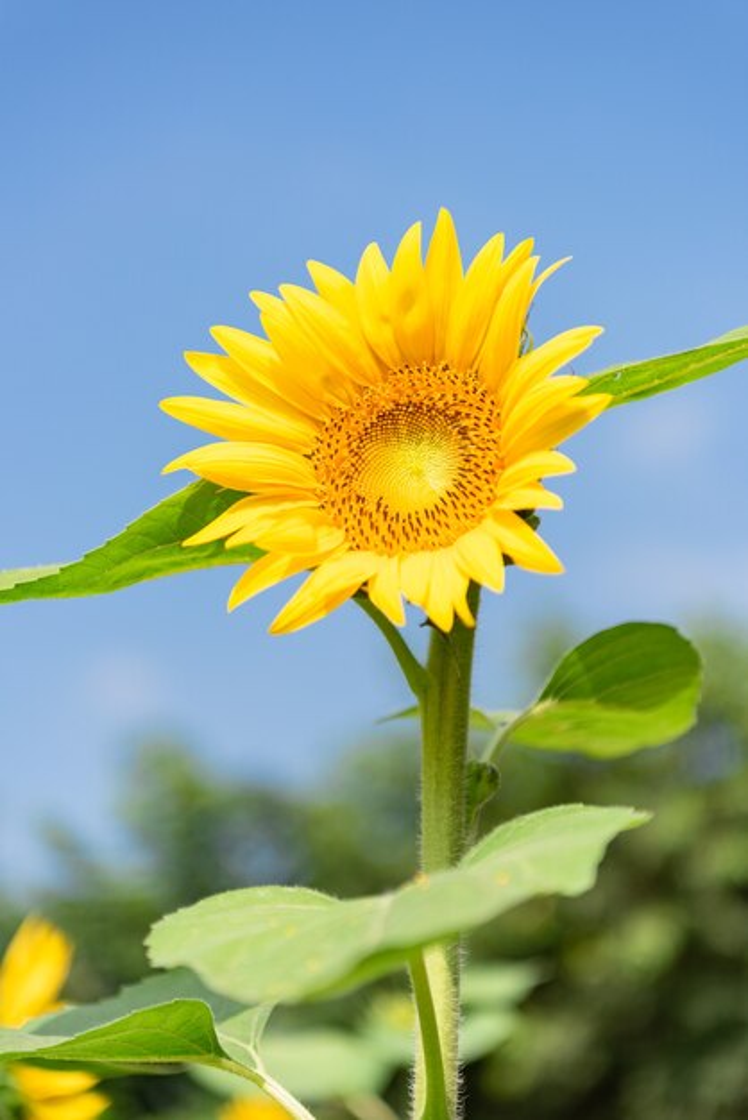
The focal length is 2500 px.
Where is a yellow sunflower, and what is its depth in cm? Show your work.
Position in the image: (389, 428)
Opposite edges: (231, 593), (557, 267)
Size in pixels = sqrt((557 - 231)^2 + (593 - 267)^2) = 461 px
Real size: about 15.8 cm
Distance from the camera = focal length * real size / size in pixels = 2500 * 15.8 / 461 = 85.7 cm
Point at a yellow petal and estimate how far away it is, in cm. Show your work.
Position in the image: (249, 467)
Opposite edges: (172, 460), (314, 475)
Size in pixels = sqrt((314 - 172)^2 + (475 - 460)^2) = 143 px
Real size: about 4.8 cm
Distance from the camera = focal length * real size / size in pixels = 2500 * 4.8 / 143 = 83.9 cm
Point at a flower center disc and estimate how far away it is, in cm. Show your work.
Position in the image: (410, 460)
Opposite edges: (342, 528), (484, 387)
Size in pixels = sqrt((484 - 342)^2 + (528 - 387)^2) = 200 px
Real size: about 7.0 cm
Distance from the camera = focal length * real size / size in pixels = 2500 * 7.0 / 200 = 87.5 cm
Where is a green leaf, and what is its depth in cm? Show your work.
Position in the image: (385, 924)
Opposite edges: (156, 963), (643, 820)
Size in pixels = sqrt((643 - 156)^2 + (963 - 820)^2) = 508 px
Real size: about 14.2 cm
Distance from the camera = focal length * real size / size in pixels = 2500 * 14.2 / 508 = 69.9 cm
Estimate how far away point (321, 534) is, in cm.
84.9
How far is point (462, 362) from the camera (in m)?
0.871
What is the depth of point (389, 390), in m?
0.885
